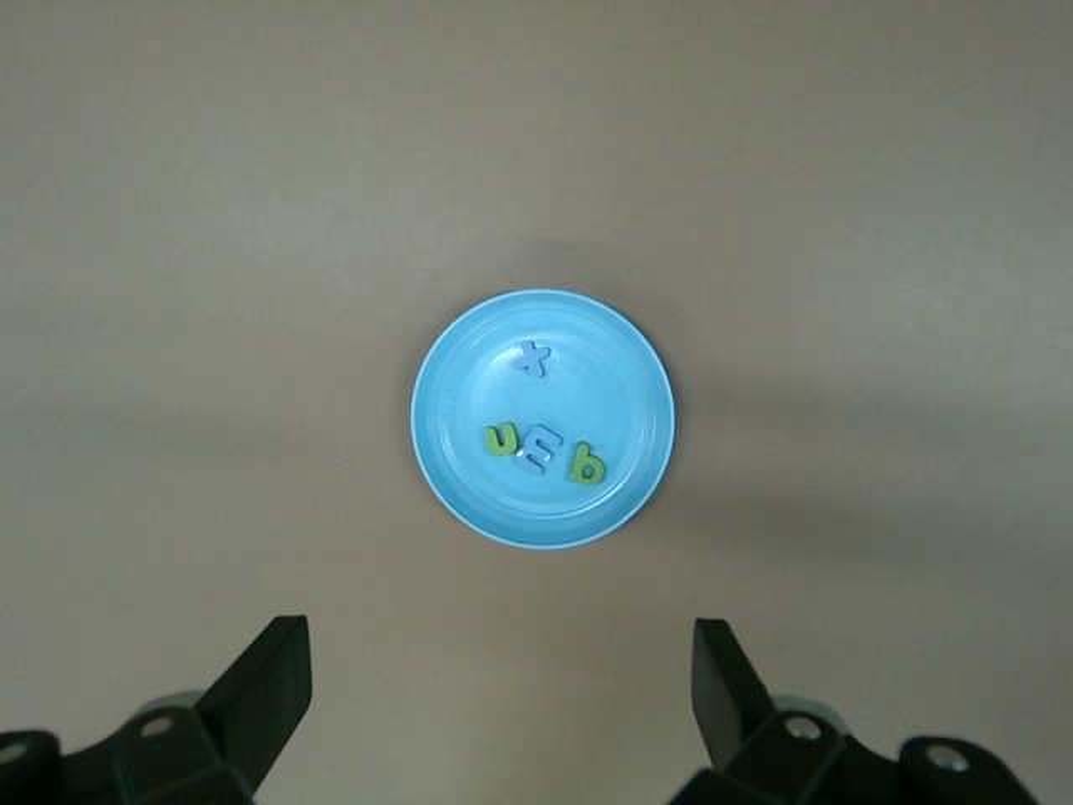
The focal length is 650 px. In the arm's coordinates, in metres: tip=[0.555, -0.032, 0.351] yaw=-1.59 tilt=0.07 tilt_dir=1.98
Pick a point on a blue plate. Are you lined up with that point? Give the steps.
Blue plate: pixel (542, 415)
Going straight down, the gripper lands at: (557, 436)
Gap right in the picture ≈ -0.011 m
Gap up in the picture ≈ 0.017 m
Picture right, in the arm's axes = (cos(yaw), sin(yaw)) = (cos(-1.59), sin(-1.59)) = (-0.019, -1.000)
Picture up, in the arm's axes = (-sin(yaw), cos(yaw)) = (1.000, -0.019)
Move = gap right × picture right + gap up × picture up = -0.011 × (-0.019, -1.000) + 0.017 × (1.000, -0.019) = (0.017, 0.011) m
New position = tip + move = (0.555, -0.032) + (0.017, 0.011) = (0.572, -0.021) m
Distance to move = √(0.017² + 0.011²) = 0.02025 m
Lined up (within 0.02 m)? 0.02025 ≥ 0.02, so no
